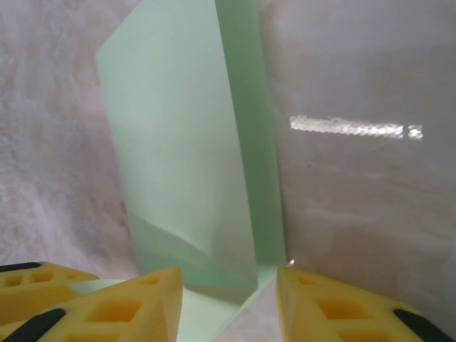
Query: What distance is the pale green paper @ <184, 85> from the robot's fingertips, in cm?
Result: 7.2 centimeters.
